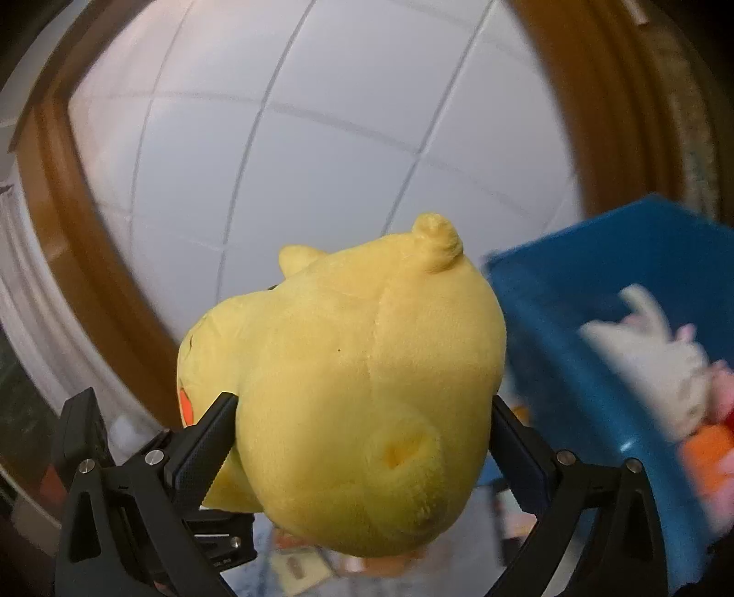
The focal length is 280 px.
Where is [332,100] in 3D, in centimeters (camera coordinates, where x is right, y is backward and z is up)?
(-7.2, -53.7, 50.7)

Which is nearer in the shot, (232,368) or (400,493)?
(400,493)

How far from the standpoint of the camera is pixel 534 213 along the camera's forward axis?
641mm

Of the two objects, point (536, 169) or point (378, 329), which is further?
point (536, 169)

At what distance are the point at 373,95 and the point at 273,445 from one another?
715 mm

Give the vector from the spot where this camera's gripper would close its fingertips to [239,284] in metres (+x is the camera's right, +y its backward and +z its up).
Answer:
(-0.376, -0.678, 0.123)

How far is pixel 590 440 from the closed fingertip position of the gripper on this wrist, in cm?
18.3

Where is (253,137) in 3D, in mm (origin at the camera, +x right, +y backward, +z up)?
(-278, -586, 448)

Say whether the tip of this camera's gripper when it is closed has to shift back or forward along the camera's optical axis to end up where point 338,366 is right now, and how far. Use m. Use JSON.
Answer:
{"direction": "back", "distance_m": 0.050}

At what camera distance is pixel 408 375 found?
0.260ft

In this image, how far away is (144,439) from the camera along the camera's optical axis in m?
1.096

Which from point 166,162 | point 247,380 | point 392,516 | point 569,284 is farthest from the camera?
point 166,162

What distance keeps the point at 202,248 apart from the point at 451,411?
2.863ft

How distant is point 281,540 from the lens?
0.365 m

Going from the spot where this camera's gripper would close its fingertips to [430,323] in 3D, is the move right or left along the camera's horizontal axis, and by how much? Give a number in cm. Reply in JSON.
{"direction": "right", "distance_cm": 1.9}

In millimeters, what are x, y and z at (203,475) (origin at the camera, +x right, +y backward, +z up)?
(-49, -67, -50)

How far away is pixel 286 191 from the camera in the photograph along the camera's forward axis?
662 mm

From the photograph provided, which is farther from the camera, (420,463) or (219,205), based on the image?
(219,205)

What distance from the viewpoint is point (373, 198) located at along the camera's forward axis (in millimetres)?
663

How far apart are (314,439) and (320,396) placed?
0.042 feet

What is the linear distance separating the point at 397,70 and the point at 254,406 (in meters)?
0.737

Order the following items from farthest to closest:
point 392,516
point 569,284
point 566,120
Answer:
point 566,120, point 569,284, point 392,516

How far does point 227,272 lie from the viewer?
788 millimetres

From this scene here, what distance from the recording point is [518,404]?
17.27 inches

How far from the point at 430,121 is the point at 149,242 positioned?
0.930m

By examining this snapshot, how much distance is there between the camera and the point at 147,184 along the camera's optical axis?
2.081 feet

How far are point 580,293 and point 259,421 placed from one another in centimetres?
48.7
